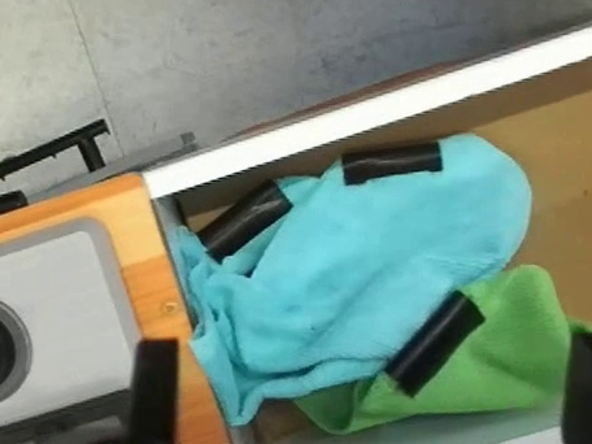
(1) Is pixel (7,269) out past 80 cm from the camera?
a) No
b) Yes
Solution: a
(2) What distance is there between pixel (7,269) and pixel (317,407)?
a) 133 cm
b) 16 cm
c) 66 cm
d) 33 cm
Solution: b
(3) Can you measure pixel (213,360) to pixel (56,388)?
a) 7 cm
b) 4 cm
c) 2 cm
Solution: a
(4) Report the depth value at pixel (56,388).
a) 14 cm
b) 24 cm
c) 8 cm
d) 41 cm
Solution: d
